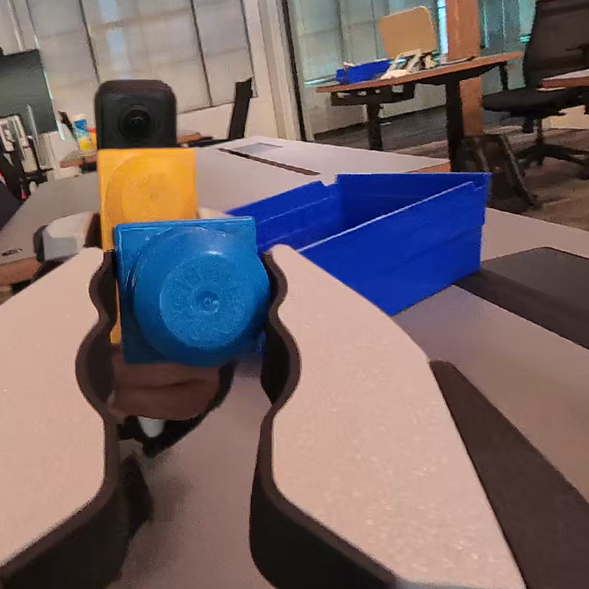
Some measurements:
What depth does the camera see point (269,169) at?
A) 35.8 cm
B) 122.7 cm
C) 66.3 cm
B)
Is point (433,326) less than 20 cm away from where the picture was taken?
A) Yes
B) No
B)
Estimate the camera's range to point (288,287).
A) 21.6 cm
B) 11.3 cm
B)
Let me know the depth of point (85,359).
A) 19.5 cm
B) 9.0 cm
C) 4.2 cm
B)
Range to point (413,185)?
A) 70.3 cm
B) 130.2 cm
A)
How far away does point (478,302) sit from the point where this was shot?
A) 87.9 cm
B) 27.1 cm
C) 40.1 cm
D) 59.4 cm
D)
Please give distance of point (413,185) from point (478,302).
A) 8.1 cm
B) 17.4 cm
B)
